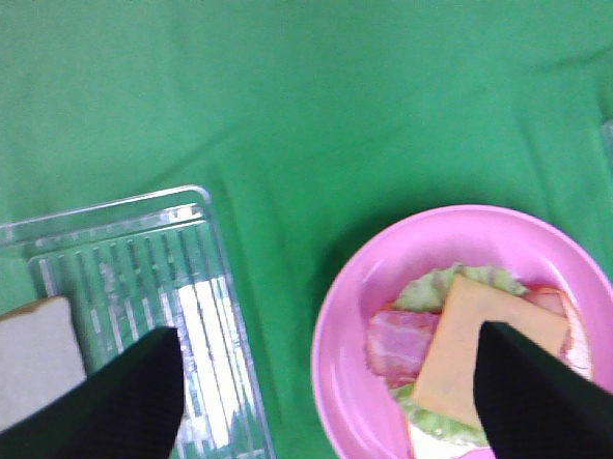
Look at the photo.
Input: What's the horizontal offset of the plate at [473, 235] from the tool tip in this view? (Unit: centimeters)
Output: 10.3 centimetres to the right
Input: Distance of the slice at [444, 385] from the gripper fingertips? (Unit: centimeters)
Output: 23.1 centimetres
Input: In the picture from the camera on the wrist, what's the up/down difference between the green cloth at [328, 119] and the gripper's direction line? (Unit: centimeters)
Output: 1.6 centimetres up
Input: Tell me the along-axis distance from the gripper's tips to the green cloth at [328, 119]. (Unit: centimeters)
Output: 25.6 centimetres
